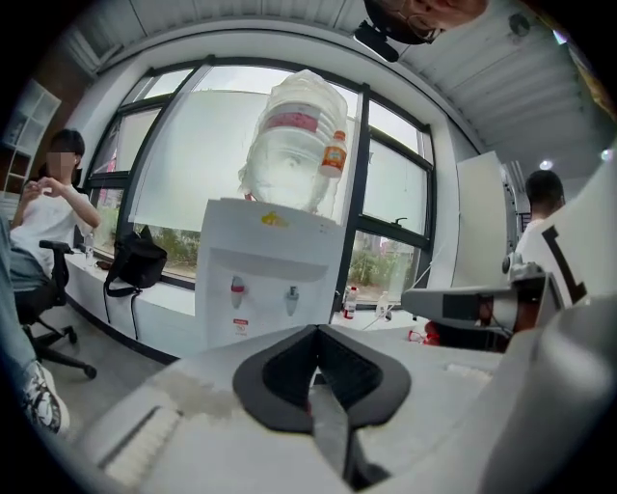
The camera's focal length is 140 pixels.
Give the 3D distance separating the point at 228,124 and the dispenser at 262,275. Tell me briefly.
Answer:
Estimated: 1207 mm.
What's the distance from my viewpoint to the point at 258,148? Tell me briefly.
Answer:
Estimated at 307 mm.
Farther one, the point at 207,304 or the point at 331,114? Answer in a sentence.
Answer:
The more distant is the point at 331,114.
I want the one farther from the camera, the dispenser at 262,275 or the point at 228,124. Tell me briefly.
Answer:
The point at 228,124.
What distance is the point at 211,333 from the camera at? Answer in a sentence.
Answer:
I'd say 255 mm.
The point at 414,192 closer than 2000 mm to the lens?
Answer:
yep
